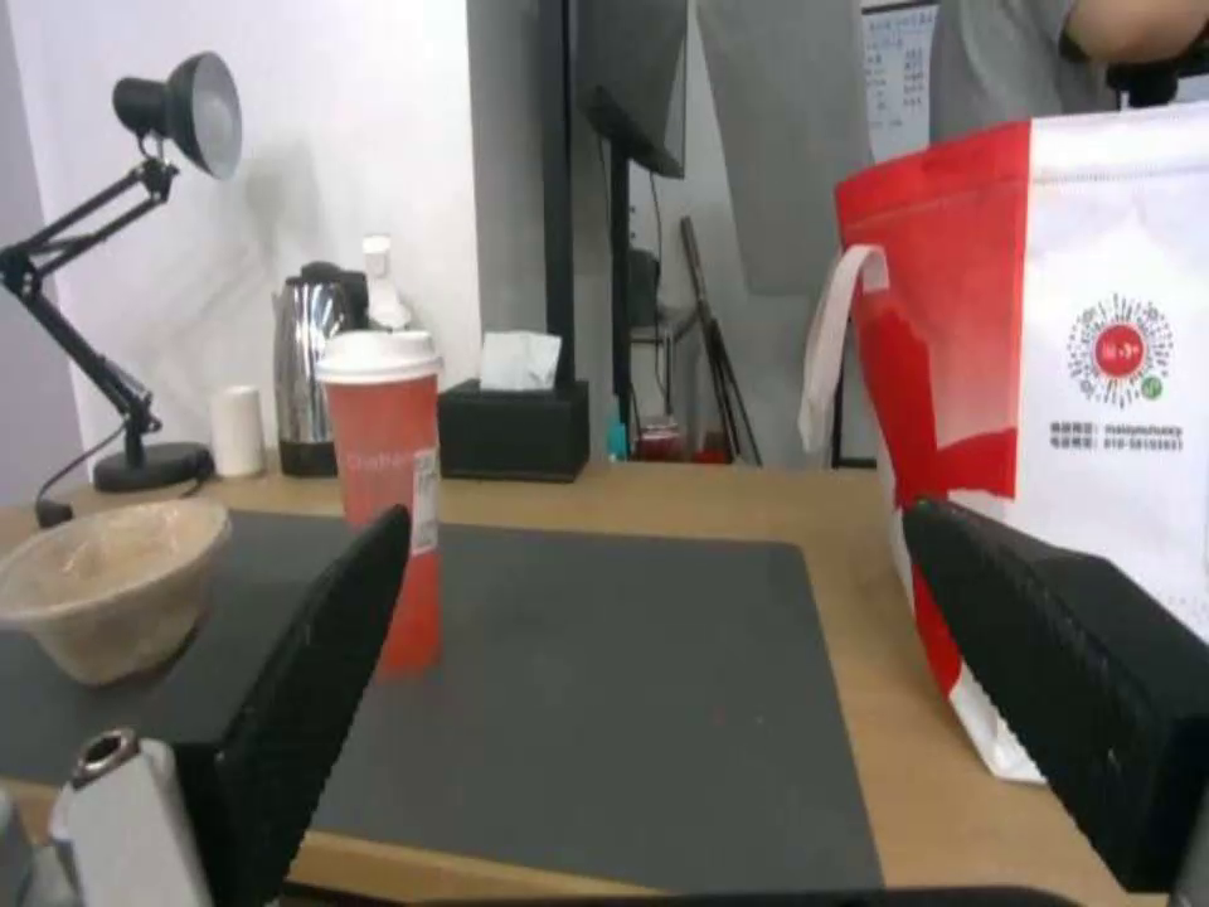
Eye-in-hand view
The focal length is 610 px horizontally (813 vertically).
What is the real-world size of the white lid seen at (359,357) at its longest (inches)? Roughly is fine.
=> Roughly 3 in at its longest.
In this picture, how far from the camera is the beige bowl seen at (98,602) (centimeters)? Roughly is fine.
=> About 41 cm from the camera.
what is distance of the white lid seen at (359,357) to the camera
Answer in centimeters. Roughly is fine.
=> Around 42 cm.
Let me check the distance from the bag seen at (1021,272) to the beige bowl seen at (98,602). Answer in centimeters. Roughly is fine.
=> They're about 60 cm apart.
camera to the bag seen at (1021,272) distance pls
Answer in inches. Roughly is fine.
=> Close to 14 in.
